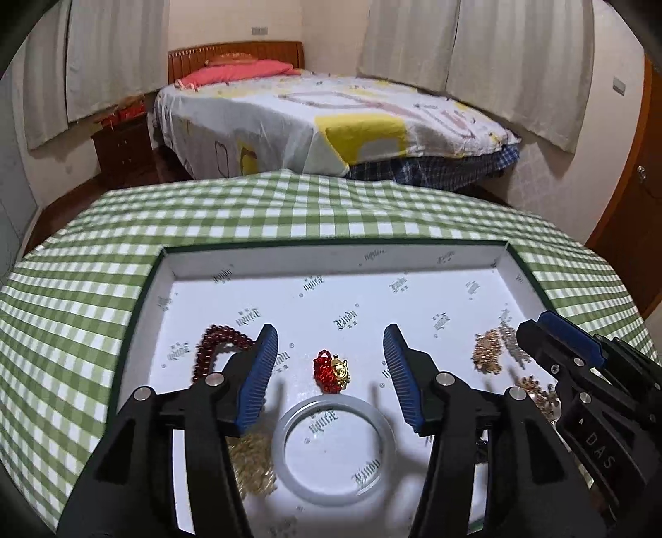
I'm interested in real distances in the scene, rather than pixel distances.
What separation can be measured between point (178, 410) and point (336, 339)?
4.88 inches

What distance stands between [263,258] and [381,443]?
0.16m

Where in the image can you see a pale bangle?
(335, 445)

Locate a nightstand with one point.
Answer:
(124,145)

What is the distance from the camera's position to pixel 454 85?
1180 mm

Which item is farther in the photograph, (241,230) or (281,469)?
(241,230)

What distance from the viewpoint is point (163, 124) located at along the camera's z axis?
123.2 centimetres

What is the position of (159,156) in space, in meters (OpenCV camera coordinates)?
(-1.454, -0.931, 1.647)

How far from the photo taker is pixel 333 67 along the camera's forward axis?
1840 millimetres

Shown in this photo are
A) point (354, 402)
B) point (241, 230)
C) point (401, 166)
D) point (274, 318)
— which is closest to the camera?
point (354, 402)

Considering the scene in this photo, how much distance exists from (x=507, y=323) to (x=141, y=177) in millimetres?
2130

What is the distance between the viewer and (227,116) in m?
0.54

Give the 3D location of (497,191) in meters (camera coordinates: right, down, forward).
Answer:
(1.087, -0.494, 1.361)

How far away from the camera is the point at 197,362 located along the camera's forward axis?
0.451 ft

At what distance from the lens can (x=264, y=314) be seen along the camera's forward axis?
18.2 centimetres

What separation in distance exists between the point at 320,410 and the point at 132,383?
0.401ft

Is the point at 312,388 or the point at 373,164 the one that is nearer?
the point at 312,388

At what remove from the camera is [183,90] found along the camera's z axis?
1.18 meters

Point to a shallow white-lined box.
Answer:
[331,257]

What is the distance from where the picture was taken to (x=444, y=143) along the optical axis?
59.2cm

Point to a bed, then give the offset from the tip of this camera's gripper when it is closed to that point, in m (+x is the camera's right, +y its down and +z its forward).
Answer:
[331,120], offset (0.000, -0.274, 0.239)
